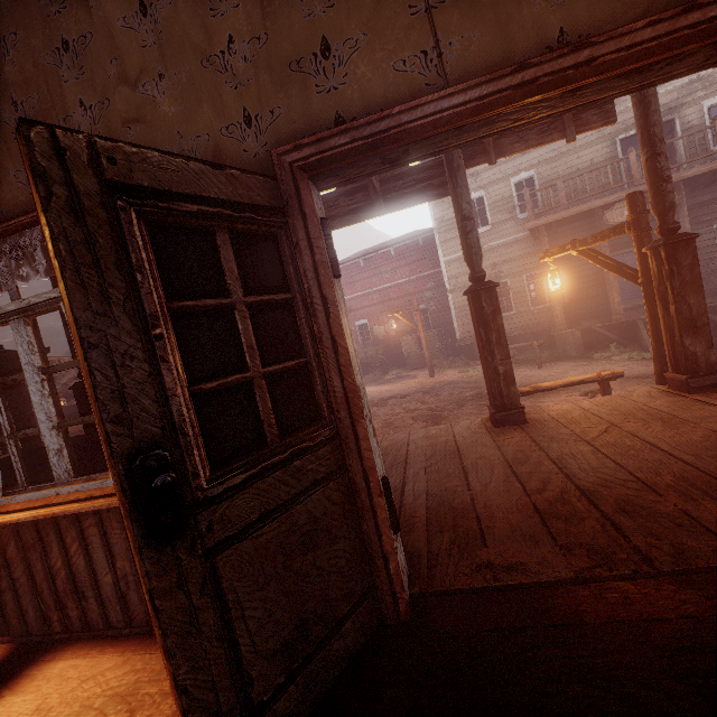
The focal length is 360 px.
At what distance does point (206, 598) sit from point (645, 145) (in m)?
5.30

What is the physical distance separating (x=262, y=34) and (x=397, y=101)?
729 mm

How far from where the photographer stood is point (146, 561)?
41.9 inches

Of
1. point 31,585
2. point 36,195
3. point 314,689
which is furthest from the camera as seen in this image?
point 31,585

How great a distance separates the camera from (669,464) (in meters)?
2.54

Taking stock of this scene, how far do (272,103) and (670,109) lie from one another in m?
17.0

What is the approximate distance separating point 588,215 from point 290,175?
15343 mm

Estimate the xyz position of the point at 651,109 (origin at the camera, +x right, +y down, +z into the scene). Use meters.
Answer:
(3.00, -2.55, 3.67)

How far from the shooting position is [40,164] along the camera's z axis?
39.5 inches

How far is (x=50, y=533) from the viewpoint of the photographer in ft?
7.06

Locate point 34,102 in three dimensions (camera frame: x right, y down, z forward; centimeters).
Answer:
(-174, -138, 193)

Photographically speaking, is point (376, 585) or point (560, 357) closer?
point (376, 585)

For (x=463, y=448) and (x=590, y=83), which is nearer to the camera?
(x=590, y=83)

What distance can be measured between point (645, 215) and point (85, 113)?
5.83 meters

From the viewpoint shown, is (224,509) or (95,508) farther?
(95,508)

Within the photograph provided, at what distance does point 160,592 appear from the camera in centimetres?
108

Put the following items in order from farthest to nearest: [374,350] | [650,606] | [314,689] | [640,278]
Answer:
[374,350], [640,278], [650,606], [314,689]

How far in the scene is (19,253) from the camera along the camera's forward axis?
1.96 m

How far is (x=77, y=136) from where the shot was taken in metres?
1.08

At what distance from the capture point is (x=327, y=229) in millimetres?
1794

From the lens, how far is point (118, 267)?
3.65 ft

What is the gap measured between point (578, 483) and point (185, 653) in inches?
103

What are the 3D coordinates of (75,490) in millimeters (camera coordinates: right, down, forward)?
(-1637, 762, 2074)
